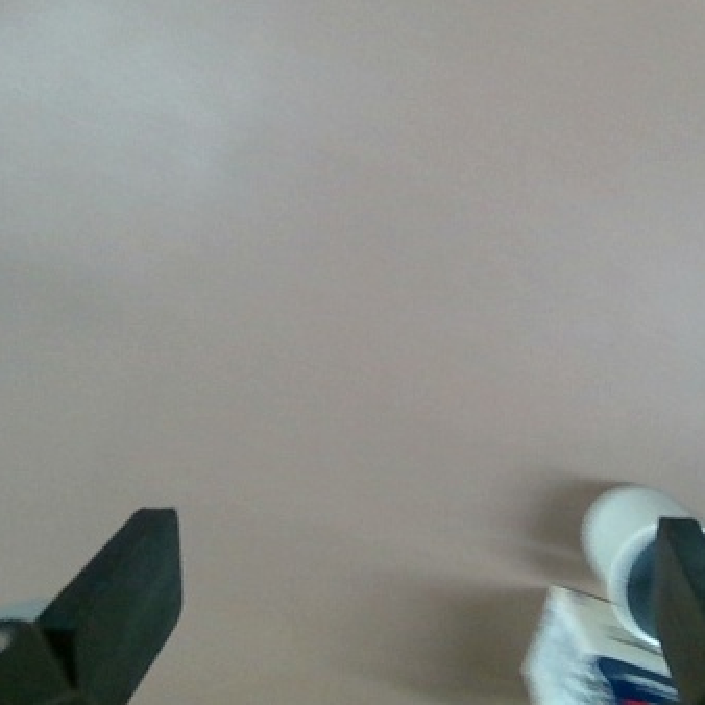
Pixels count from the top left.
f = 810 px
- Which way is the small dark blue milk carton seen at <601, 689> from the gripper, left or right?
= right
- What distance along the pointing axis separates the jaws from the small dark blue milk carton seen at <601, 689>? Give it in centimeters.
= 30.3
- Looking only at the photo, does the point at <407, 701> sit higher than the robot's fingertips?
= no
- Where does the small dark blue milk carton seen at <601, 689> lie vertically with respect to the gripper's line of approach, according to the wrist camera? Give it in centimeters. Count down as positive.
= 22.8
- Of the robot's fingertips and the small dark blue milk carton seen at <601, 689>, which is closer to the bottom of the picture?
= the small dark blue milk carton seen at <601, 689>
